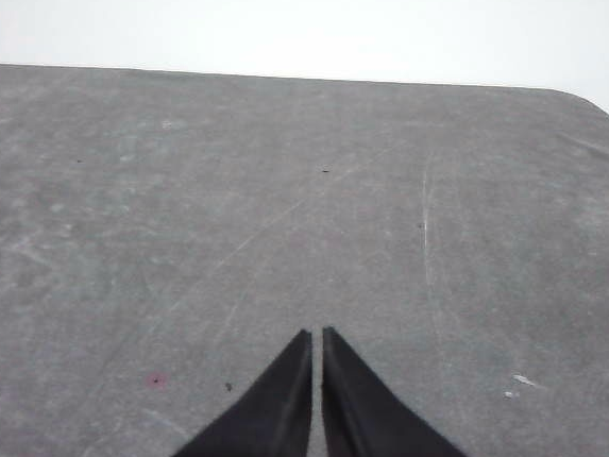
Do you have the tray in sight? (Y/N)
N.
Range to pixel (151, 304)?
Roughly 296 millimeters.
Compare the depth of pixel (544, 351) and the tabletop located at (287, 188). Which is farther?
The tabletop located at (287, 188).
